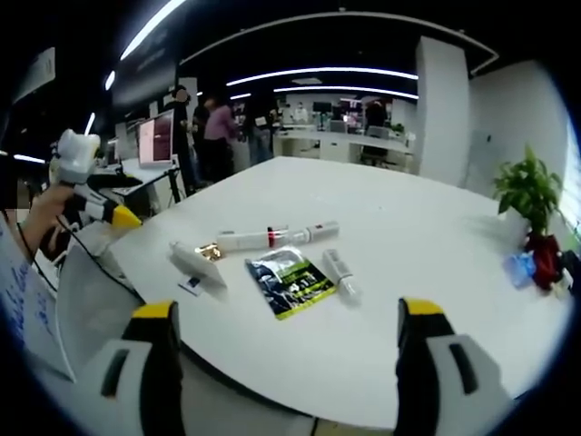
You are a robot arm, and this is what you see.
i need the depth for the spot at pixel (x=191, y=86)
(Unit: centimeters)
=> Depth: 356.2 centimetres.
i need the depth for the spot at pixel (x=163, y=129)
(Unit: centimeters)
=> Depth: 61.5 centimetres.
i need the depth for the spot at pixel (x=442, y=181)
(Unit: centimeters)
=> Depth: 200.9 centimetres.
i need the depth for the spot at pixel (x=320, y=225)
(Unit: centimeters)
=> Depth: 45.0 centimetres.
i need the depth for the spot at pixel (x=369, y=230)
(Unit: centimeters)
=> Depth: 46.9 centimetres.
